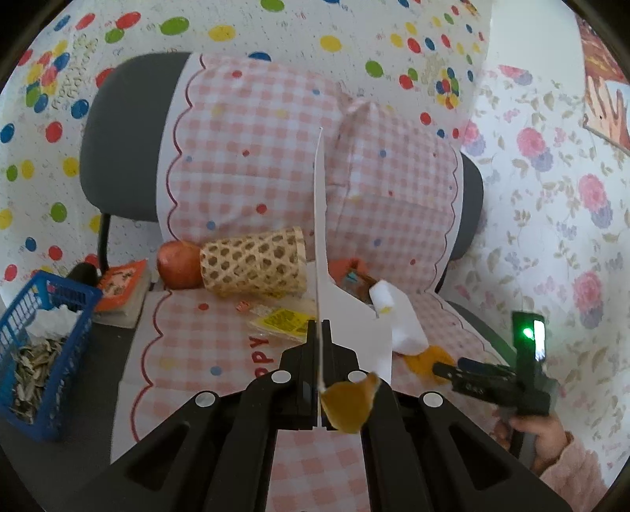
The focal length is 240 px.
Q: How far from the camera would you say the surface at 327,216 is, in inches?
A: 15.0 in
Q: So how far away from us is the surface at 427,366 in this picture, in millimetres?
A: 299 mm
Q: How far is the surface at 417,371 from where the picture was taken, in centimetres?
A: 28.5 cm
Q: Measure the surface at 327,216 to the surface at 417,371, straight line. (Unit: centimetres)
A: 26.9 cm
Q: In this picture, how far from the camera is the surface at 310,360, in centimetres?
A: 8.9 cm
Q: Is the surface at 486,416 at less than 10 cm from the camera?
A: nope
